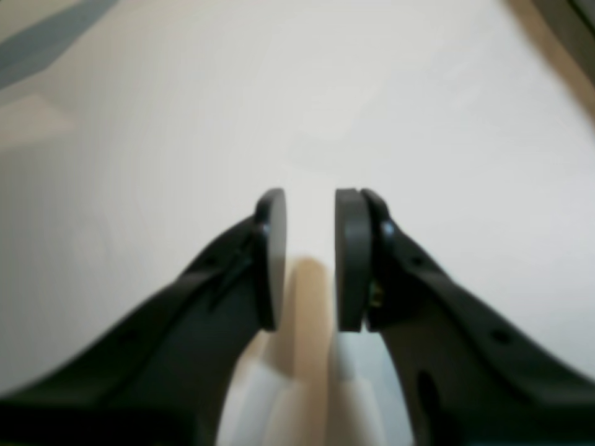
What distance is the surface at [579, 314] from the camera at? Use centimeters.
Estimated at 9.9 cm.
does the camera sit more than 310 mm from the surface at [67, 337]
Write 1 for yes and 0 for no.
0
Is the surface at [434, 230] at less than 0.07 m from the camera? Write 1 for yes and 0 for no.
0
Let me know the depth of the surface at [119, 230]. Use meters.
The camera is 0.217 m from the surface at [119, 230].
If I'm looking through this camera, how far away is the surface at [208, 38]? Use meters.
Depth: 0.249 m.
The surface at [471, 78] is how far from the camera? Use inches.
5.6 in from the camera.
